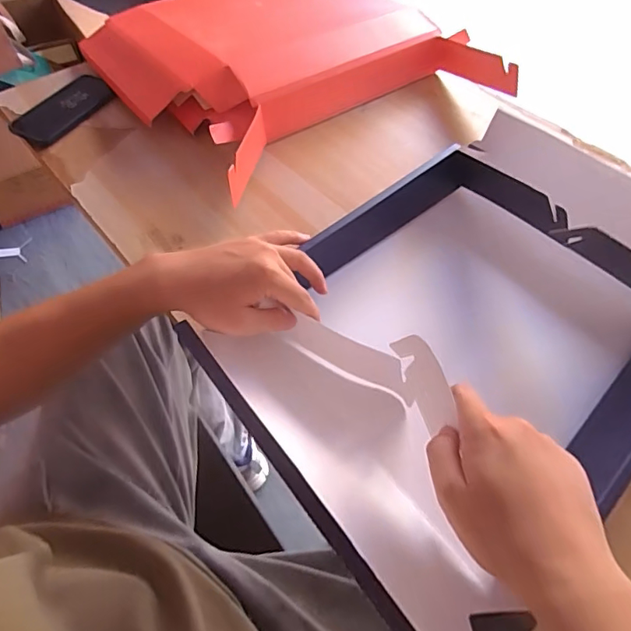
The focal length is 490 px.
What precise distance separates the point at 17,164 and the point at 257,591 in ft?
4.077

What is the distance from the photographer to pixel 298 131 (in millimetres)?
714

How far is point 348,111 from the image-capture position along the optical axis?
0.745 metres

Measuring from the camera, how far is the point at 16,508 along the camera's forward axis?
1.925ft

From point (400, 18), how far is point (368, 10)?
6.0 centimetres

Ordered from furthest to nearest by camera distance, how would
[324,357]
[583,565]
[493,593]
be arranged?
[324,357], [493,593], [583,565]

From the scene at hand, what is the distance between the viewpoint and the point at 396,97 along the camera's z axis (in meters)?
0.778

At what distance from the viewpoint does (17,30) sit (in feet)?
4.313

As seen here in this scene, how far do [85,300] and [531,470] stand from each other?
378 millimetres

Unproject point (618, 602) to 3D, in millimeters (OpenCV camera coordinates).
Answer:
(158, 144, 305)

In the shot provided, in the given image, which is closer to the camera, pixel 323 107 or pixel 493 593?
pixel 493 593

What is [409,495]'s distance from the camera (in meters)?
0.449

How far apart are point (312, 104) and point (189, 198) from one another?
9.73 inches

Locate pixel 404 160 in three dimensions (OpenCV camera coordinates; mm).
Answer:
(132, -232, 703)

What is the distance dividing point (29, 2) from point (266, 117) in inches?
59.75

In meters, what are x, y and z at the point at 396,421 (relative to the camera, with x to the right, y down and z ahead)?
(0.072, 0.089, 0.481)

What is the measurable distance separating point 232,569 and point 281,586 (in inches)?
2.24

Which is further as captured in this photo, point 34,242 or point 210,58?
point 34,242

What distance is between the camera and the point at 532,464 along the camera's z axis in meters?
0.345

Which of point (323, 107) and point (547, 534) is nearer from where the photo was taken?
point (547, 534)

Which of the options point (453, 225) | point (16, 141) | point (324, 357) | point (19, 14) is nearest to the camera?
point (324, 357)

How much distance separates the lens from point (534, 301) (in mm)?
567

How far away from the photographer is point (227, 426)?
103.9 cm
